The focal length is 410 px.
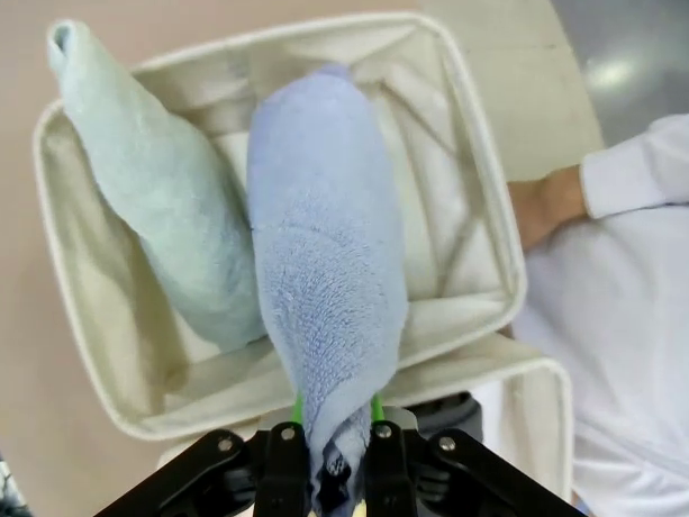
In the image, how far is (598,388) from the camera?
0.910 ft

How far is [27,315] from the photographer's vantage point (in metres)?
0.317

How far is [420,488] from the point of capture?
0.097 metres

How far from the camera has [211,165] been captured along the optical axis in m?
0.247

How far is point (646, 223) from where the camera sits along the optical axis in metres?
0.269

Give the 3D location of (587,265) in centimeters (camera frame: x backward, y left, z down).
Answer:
(-32.1, -21.7, 0.6)

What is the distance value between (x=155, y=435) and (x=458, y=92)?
0.972 feet

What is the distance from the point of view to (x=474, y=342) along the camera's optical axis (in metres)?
0.256

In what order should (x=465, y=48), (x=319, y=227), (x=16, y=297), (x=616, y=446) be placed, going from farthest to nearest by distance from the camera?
(x=465, y=48) > (x=16, y=297) > (x=616, y=446) > (x=319, y=227)

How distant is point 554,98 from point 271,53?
57.03 inches

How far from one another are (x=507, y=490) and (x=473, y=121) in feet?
0.781

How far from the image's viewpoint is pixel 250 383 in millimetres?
243

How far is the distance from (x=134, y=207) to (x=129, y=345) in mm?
95

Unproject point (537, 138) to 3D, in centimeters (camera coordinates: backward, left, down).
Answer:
(-131.2, -69.3, -43.1)

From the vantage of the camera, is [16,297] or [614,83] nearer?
[16,297]

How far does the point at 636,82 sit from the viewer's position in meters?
1.387

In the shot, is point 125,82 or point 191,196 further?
point 191,196

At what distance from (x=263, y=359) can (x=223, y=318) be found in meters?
0.042

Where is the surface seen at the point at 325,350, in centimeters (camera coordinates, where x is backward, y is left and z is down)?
(-11.4, 0.5, 2.6)

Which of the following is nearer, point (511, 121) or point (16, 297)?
point (16, 297)

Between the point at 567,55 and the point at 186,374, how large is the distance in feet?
5.595

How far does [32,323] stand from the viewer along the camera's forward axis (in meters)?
0.317

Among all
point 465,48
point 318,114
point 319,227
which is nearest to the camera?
point 319,227
